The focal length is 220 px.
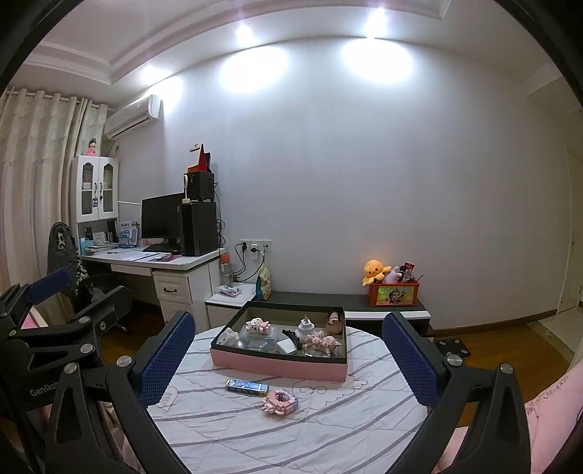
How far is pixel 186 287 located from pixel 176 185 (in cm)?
98.1

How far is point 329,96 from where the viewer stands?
4.381 feet

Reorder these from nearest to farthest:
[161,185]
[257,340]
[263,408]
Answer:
[263,408], [257,340], [161,185]

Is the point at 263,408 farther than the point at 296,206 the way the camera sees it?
No

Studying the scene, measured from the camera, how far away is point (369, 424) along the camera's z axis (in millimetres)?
248

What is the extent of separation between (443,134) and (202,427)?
6.392ft

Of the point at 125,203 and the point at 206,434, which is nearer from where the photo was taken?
the point at 206,434

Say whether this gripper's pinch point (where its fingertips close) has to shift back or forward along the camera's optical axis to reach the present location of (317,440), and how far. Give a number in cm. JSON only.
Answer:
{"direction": "forward", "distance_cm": 10.3}

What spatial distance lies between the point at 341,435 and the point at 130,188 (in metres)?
2.528

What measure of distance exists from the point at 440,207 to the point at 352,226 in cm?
67.9

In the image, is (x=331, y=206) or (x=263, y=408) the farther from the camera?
(x=331, y=206)

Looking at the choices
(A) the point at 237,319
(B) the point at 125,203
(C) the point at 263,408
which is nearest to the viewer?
(C) the point at 263,408

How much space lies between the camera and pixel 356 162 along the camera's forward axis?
1.383 meters

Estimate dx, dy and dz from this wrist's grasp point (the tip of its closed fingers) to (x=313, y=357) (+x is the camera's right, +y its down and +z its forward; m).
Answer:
(0.046, 0.155, 0.239)

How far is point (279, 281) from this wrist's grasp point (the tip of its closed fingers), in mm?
1526

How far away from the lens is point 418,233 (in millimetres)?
1366

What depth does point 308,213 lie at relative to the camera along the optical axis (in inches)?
59.49

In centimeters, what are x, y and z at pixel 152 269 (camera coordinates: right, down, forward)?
(-87.0, 12.7, 126.8)

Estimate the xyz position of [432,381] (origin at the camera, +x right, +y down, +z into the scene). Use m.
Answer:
(0.056, 0.050, 0.061)

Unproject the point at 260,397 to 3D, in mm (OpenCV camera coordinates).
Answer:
(-46, 256, 328)

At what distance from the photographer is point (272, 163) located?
150.6 centimetres

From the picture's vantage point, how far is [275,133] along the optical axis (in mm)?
1466

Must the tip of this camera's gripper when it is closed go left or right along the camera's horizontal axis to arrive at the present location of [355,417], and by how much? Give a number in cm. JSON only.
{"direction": "right", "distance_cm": 10.7}

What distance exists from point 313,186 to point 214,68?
1.474 meters

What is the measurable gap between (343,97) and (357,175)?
24.25 inches

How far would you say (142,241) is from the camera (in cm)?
185.7

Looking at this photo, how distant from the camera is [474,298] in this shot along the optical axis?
4.351 feet
